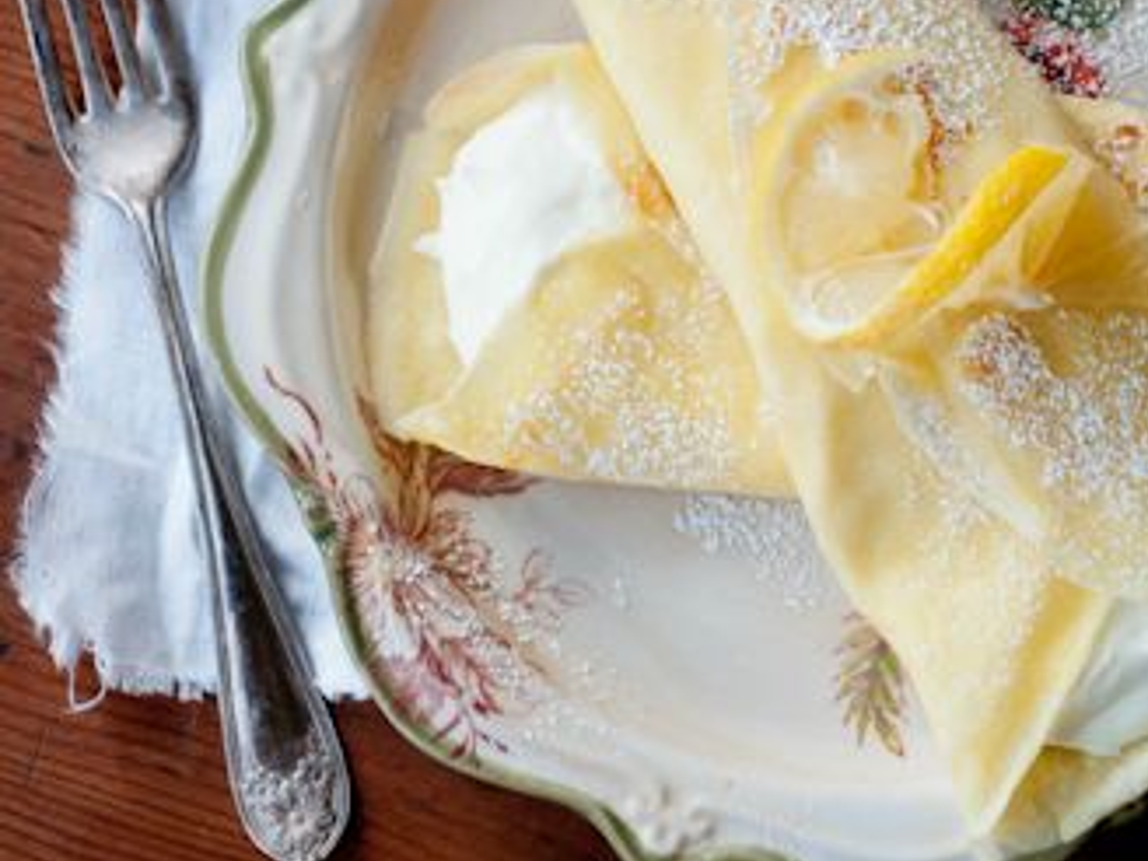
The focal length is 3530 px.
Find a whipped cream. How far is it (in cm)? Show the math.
Pixel: (519, 211)
Edges: (449, 334), (575, 106)
Size in pixels = sqrt((575 - 449)^2 + (334 - 106)^2) = 260 px
Actual size: about 4.6 cm
Depth = focal length * actual size / size in pixels = 3530 * 4.6 / 260 = 62.5 cm
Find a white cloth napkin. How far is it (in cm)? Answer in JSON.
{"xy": [106, 309], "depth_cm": 65.2}
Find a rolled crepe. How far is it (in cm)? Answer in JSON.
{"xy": [978, 246], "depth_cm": 58.6}
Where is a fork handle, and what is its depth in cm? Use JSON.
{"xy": [250, 621], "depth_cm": 63.6}
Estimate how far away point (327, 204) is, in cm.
63.4
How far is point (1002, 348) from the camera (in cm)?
60.0
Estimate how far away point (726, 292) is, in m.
0.62
